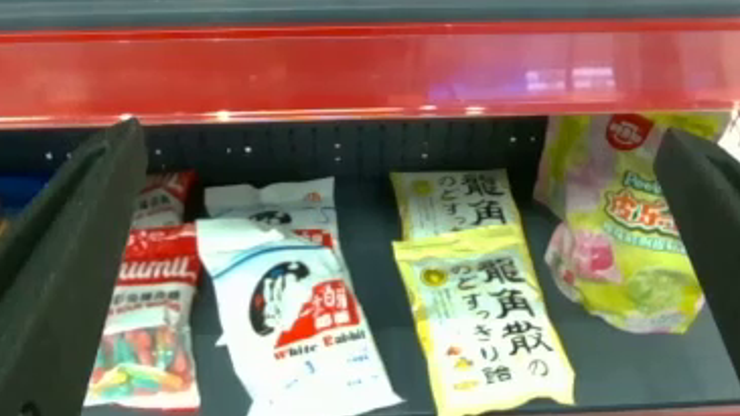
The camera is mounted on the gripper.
gripper aperture needed for the yellow bag at 489,337? Reply in plain English. Answer: Looks like 12.0 cm.
What is the distance between the camera and the white candy bag at 297,327? Reply in plain English. Answer: The camera is 57.5 cm from the white candy bag at 297,327.
i need the depth for the yellow bag at 489,337
Reply in plain English. Answer: The yellow bag at 489,337 sits about 59.7 cm away.
